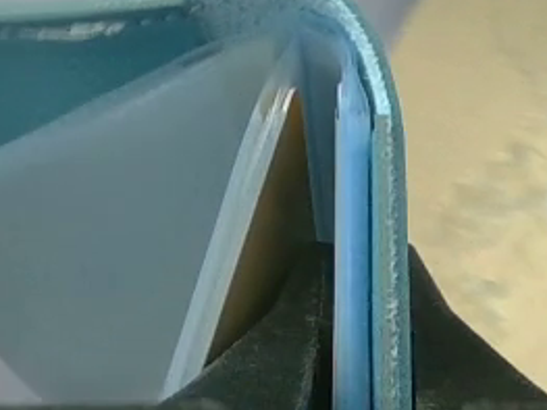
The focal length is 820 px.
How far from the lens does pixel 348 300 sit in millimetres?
90

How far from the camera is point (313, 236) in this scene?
0.449ft

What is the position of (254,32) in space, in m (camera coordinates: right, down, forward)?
(-0.003, -0.025, 0.119)

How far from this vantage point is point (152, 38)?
123mm

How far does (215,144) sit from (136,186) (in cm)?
1.8

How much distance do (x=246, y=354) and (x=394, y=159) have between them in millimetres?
28

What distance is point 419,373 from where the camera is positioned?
0.281 ft

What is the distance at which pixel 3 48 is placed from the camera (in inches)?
5.14

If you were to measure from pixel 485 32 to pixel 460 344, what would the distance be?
1.855 feet

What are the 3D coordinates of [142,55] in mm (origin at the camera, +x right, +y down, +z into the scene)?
(-20, -23, 126)

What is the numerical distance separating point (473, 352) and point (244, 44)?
5.6cm

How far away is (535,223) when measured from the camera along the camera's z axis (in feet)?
1.749

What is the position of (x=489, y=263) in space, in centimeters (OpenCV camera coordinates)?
(14.9, 4.0, 55.1)

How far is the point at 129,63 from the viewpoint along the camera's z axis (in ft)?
0.420

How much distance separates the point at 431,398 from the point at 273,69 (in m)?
0.061

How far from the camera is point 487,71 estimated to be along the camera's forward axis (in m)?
0.606

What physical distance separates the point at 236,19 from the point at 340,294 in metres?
0.047

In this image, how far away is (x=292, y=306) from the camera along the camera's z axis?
111mm
